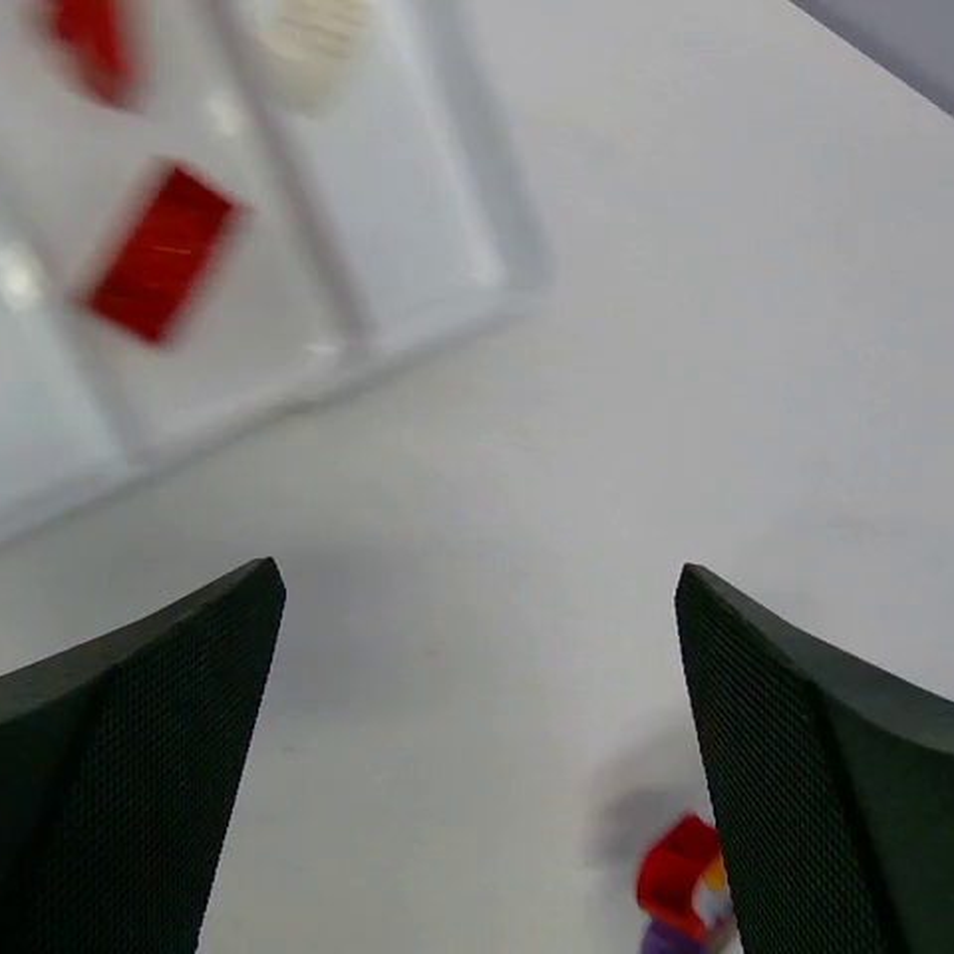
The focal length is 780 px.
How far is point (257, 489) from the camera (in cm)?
32.4
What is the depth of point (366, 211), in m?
0.34
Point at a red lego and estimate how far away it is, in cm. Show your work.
Pixel: (171, 247)
Edges: (122, 324), (209, 186)
Size in the image = √((209 − 122)² + (324 − 186)²) = 163 px
Physical size ≈ 6.0 cm
Depth = focal length × physical size ÷ size in the image = 780 × 6.0 ÷ 163 = 28.7 cm
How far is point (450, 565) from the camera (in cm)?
38.0
